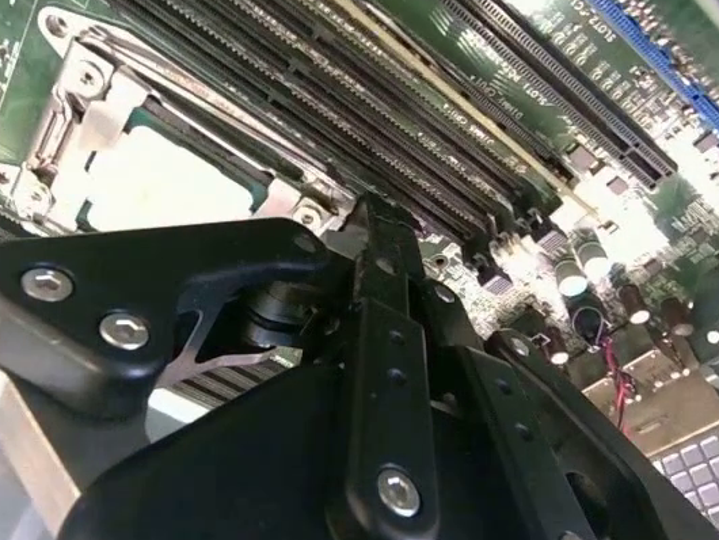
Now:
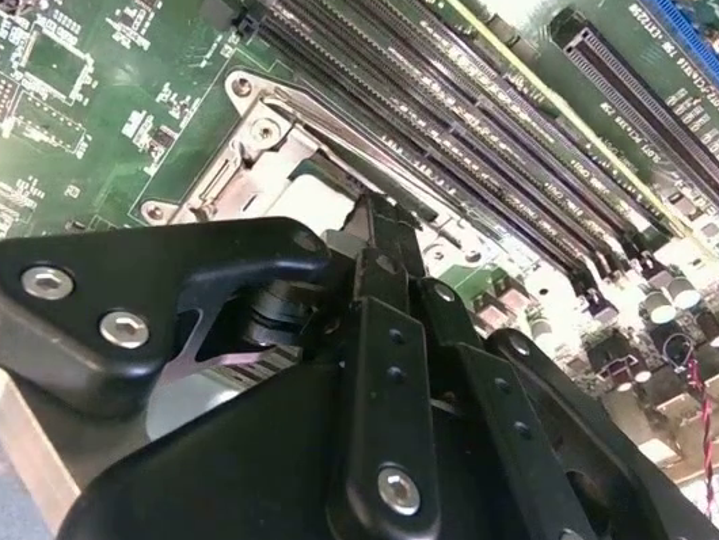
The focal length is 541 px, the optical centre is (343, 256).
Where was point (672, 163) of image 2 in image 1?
[559, 105]
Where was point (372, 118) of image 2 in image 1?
[201, 57]
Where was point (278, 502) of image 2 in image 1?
on the gripper
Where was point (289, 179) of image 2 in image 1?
[125, 132]
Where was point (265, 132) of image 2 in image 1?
[87, 77]
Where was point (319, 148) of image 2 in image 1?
[150, 94]
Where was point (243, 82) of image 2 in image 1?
[60, 20]
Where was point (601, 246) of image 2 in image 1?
[492, 207]
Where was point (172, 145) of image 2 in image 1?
[3, 98]
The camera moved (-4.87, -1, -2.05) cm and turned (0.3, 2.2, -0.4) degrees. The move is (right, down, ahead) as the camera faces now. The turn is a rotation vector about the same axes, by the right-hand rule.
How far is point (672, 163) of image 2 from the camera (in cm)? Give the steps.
Same point in image 1: (559, 105)
Lens distortion: small
With the camera's turn undone = (559, 105) rotated by (-0.3, -2.2, 0.4) degrees = (536, 112)
Parallax in x = 536 − 672 = -136 px
Pixels from centre = 536 − 343 = 193 px
Depth = (focal length × move right − pixels from centre × move ahead) / parallax = (541 × (-4.87) − 193 × (-2.05)) / (-136) = (-2634.67 − (-395.65)) / (-136) = -2239.02 / (-136) = 16.5 cm
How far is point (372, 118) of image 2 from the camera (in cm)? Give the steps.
Same point in image 1: (201, 57)
Lens distortion: small
With the camera's turn undone = (201, 57) rotated by (-0.3, -2.2, 0.4) degrees = (180, 57)
Parallax in x = 180 − 372 = -192 px
Pixels from centre = 180 − 343 = -163 px
Depth = (focal length × move right − pixels from centre × move ahead) / parallax = (541 × (-4.87) − (-163) × (-2.05)) / (-192) = (-2634.67 − 334.15) / (-192) = -2968.82 / (-192) = 15.5 cm
